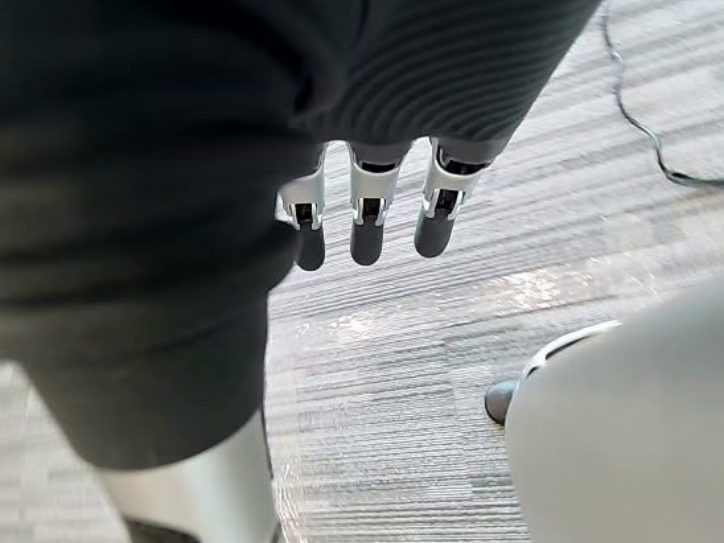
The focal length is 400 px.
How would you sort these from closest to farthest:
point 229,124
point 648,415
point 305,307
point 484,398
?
point 229,124 < point 648,415 < point 484,398 < point 305,307

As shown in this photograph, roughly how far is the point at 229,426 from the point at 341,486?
0.604 metres

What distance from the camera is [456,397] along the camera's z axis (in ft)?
1.881

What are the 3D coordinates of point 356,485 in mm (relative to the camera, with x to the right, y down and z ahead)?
(-9, 320, 582)

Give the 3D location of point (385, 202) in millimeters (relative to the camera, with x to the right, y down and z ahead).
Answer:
(9, -29, 171)

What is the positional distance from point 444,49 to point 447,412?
0.568 m

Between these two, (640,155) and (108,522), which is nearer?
(640,155)

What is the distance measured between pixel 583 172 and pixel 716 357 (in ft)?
1.656

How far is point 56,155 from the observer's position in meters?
0.039

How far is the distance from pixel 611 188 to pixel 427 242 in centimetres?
51.7

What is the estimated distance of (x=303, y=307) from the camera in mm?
685

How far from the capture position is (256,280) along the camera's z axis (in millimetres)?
59

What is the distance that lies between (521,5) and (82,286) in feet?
0.236

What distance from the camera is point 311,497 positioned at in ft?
1.957

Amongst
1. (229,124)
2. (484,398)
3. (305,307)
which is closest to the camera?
(229,124)

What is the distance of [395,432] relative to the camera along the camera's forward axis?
23.02 inches

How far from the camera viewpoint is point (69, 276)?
0.045 metres

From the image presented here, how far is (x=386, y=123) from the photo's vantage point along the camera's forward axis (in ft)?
0.282

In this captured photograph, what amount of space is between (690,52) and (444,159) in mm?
697

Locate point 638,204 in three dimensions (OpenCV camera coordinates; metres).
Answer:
(0.371, -0.090, 0.569)

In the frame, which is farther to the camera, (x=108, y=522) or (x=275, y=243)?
(x=108, y=522)

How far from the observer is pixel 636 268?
1.797ft

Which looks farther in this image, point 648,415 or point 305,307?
point 305,307
